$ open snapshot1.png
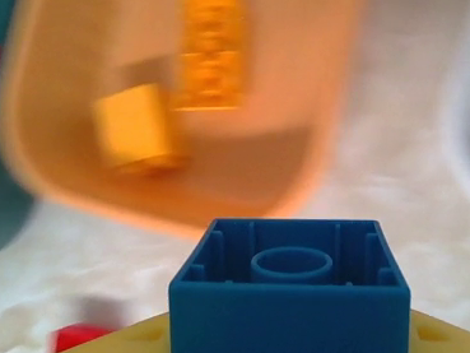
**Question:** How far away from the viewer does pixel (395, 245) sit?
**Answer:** 25.9 centimetres.

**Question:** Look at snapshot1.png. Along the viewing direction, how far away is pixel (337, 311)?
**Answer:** 6.5 centimetres.

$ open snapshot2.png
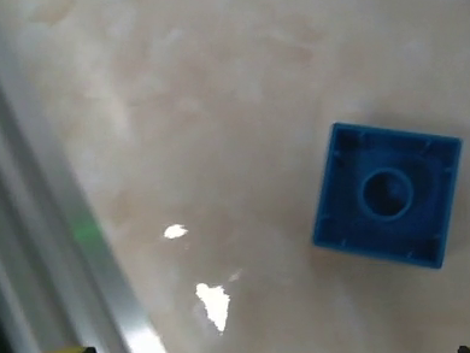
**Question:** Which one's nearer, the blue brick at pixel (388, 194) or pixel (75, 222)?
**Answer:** The blue brick at pixel (388, 194).

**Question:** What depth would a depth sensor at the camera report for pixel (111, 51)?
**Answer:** 17.0 centimetres.

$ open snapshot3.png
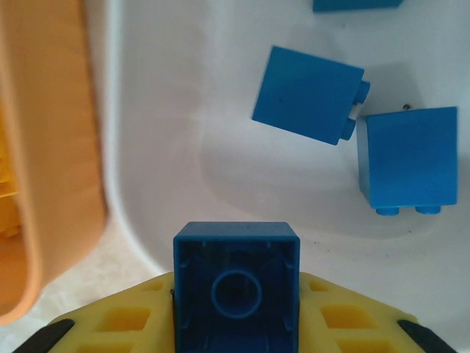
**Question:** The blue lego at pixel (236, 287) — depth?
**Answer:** 7.5 centimetres.

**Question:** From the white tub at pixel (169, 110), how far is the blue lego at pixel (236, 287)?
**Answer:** 9.5 centimetres.

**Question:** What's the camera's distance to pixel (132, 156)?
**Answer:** 12.0 centimetres.

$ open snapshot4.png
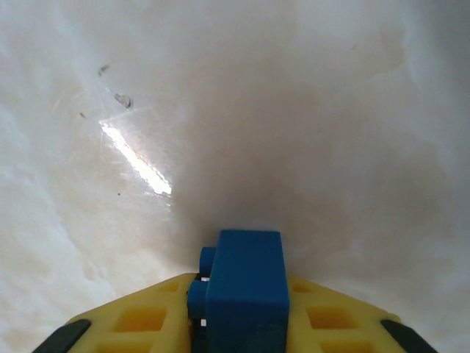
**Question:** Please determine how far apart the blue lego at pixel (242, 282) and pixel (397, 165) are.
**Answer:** 5.5 centimetres.

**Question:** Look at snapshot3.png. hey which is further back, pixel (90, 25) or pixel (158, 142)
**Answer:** Pixel (90, 25).

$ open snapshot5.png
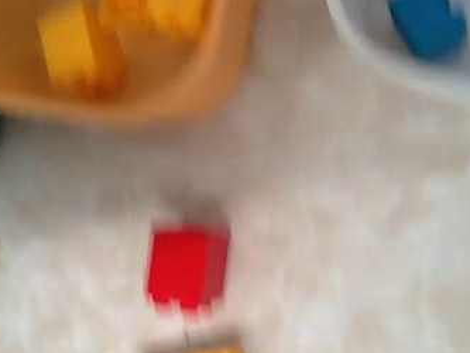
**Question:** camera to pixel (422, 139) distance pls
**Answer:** 27.0 centimetres.

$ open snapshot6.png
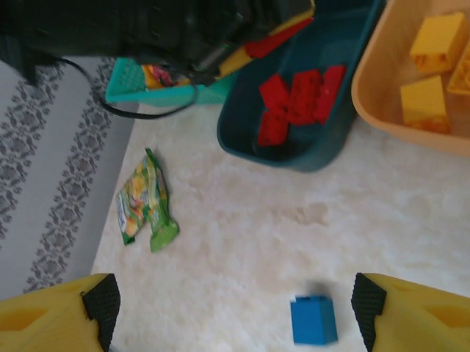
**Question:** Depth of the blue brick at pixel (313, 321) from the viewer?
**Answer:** 26.7 centimetres.

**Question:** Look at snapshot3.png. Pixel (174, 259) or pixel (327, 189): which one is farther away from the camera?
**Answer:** Pixel (327, 189).

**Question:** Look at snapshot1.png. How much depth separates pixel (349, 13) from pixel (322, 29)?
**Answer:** 6.6 centimetres.

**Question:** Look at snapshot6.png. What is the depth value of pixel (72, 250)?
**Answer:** 66.9 centimetres.

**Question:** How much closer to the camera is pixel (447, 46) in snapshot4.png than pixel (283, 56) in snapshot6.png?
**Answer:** 35.2 centimetres.

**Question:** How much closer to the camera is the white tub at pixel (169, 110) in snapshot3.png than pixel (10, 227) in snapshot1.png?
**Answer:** 16.3 centimetres.

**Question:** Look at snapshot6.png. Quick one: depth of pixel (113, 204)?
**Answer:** 66.6 centimetres.

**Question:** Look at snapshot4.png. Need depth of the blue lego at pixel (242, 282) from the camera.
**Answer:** 7.0 centimetres.

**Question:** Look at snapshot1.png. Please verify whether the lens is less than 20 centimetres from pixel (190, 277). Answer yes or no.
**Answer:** Yes.

